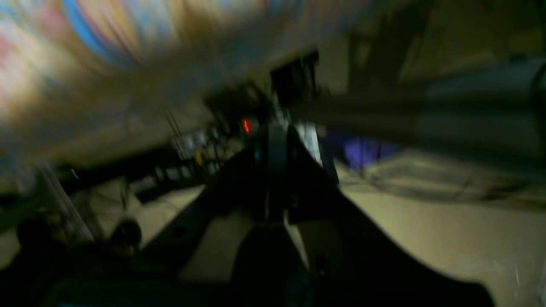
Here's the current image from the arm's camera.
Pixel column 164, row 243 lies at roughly 0.058 m from the camera.
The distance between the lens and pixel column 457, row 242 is 0.803 m.
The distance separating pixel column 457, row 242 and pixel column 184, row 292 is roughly 1.040 m.
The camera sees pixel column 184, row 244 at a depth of 0.057 m.
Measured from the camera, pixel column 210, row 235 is 0.064 m away.
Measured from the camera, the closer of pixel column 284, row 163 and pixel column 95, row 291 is pixel column 95, row 291.
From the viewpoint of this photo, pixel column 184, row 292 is 0.039 m away.
